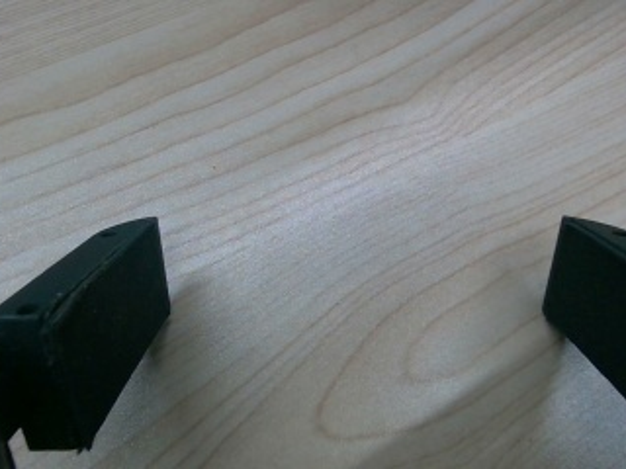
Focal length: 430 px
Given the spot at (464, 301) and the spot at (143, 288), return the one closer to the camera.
the spot at (143, 288)
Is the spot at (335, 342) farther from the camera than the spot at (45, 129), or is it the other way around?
the spot at (45, 129)
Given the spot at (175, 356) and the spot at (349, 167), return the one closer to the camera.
the spot at (175, 356)
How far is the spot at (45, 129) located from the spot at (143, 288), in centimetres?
about 10.7 centimetres
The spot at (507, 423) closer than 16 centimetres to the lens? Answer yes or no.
yes
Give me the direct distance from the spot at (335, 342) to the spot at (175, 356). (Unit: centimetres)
about 4.8 centimetres
